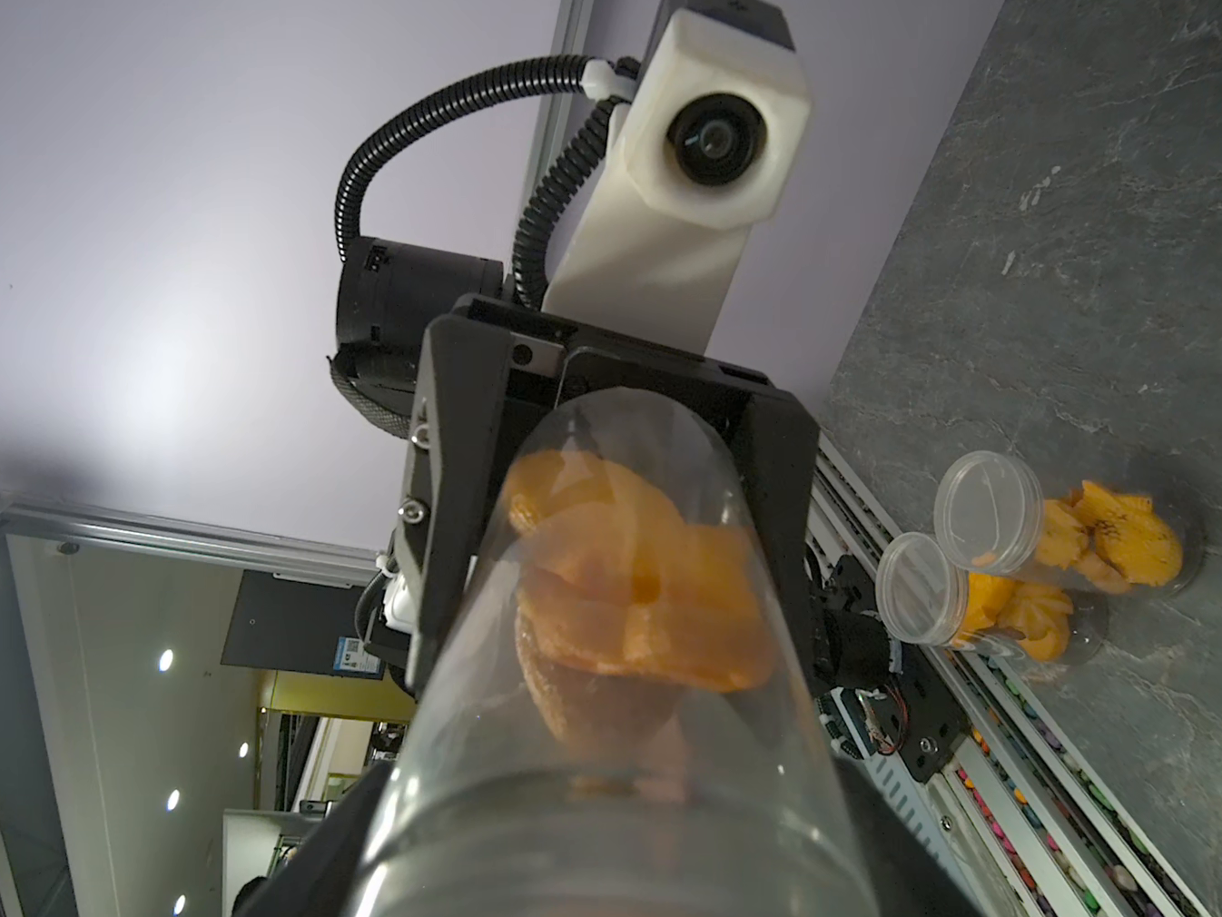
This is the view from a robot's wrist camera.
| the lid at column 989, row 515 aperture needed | 57 millimeters |
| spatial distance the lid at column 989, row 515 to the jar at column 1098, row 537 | 86 millimeters |
